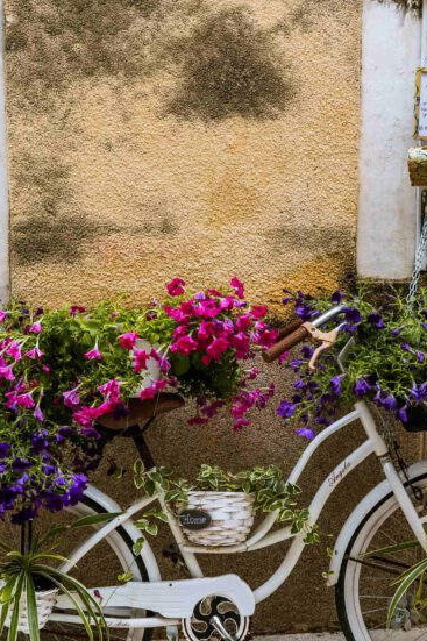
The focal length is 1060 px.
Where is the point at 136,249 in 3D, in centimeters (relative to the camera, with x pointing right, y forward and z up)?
(-27, 377, 25)

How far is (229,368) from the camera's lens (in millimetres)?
3383

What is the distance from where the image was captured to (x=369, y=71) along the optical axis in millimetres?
3710

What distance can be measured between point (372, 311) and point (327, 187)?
678 millimetres

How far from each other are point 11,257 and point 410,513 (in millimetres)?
1639

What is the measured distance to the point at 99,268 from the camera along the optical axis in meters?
3.77

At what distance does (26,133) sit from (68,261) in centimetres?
47

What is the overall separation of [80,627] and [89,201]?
150 cm

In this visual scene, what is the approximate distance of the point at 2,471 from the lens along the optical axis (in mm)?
3014

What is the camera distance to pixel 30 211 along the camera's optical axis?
12.3ft

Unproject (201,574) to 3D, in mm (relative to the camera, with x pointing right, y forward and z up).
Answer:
(-38, 3462, -829)

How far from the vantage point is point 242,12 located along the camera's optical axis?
12.0 ft

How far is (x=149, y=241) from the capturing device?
3.77 m

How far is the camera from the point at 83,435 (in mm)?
3305

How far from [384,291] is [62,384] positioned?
4.11ft

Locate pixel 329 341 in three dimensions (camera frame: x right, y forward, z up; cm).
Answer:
(35, 319, -6)

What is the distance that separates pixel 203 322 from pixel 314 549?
1207mm

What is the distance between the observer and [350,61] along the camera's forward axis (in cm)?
370
